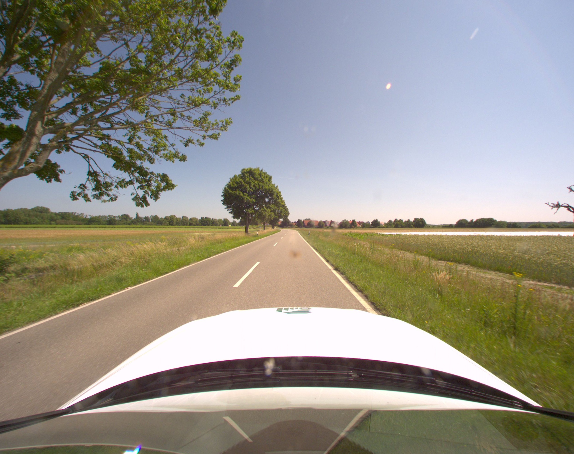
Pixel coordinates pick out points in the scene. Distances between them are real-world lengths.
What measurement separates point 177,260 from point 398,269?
8425 millimetres

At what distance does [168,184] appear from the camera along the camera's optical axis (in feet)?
36.4

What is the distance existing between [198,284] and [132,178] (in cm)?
678

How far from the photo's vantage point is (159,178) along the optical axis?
1082 centimetres

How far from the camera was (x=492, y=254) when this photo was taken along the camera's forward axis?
29.6 feet

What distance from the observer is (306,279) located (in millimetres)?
6293

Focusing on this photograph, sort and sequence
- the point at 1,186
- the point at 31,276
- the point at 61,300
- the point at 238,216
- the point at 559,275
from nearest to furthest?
the point at 61,300, the point at 1,186, the point at 31,276, the point at 559,275, the point at 238,216

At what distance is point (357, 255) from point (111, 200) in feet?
39.7

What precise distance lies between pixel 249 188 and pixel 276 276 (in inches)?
1175

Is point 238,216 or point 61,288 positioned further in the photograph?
point 238,216

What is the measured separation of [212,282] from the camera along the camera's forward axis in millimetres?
6098

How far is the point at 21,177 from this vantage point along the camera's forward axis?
578 centimetres

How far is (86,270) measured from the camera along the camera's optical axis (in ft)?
24.1

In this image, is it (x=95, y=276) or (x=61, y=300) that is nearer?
(x=61, y=300)

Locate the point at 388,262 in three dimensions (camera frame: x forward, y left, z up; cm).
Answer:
(818, -371, -138)

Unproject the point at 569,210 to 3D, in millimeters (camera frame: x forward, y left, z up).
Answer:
(30256, -39171, 2184)

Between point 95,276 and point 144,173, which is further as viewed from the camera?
point 144,173

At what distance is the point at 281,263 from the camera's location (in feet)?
29.3

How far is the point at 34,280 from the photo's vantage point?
5.46 meters

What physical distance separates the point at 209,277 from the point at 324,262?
15.4ft

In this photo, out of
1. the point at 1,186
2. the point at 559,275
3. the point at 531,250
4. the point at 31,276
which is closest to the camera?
the point at 1,186

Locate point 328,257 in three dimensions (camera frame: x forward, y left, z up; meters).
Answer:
(9.69, -1.68, -1.39)

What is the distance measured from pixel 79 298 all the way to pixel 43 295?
1608 millimetres
